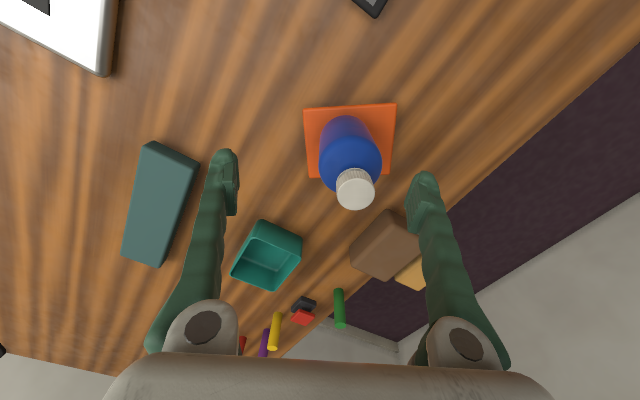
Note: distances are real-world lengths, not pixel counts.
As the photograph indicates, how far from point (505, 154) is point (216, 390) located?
1.353 feet

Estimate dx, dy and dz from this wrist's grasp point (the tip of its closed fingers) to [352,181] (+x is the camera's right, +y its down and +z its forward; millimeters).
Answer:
(22, 1, 13)

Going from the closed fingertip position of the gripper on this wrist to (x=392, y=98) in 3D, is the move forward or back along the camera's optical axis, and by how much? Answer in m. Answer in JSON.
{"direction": "forward", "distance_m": 0.117}

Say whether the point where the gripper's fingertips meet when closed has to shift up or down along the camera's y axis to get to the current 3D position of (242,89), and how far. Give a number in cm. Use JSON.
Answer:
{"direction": "up", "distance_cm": 12.1}

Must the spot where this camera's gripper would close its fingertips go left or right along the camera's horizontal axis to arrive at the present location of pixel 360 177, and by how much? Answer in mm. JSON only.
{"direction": "right", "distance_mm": 29}

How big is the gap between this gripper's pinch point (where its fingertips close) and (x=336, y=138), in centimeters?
7.0

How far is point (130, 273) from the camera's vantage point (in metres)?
0.484

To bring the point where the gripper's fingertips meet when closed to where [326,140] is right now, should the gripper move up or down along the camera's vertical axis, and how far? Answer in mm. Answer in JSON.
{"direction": "up", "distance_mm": 47}

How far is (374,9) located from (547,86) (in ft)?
0.754

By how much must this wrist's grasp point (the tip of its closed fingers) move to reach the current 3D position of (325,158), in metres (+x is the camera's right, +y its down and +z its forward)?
(0.001, -0.025, 0.053)

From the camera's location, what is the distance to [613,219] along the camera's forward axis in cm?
128.0

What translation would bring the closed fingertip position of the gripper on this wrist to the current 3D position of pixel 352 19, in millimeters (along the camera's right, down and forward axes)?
(31, -177, 75)

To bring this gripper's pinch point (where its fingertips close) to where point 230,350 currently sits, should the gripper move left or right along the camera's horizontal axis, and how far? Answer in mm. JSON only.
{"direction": "left", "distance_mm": 27}

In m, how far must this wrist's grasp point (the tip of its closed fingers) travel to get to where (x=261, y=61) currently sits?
0.190

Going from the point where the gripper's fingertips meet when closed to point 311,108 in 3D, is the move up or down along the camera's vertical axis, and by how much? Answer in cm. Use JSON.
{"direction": "up", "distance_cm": 9.9}

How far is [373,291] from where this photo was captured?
173.9cm

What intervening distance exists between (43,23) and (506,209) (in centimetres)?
173.1

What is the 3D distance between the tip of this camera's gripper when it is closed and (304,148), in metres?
0.167

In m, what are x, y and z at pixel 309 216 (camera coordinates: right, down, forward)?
(-0.018, 0.028, 0.396)

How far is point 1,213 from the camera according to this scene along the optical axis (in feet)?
1.326
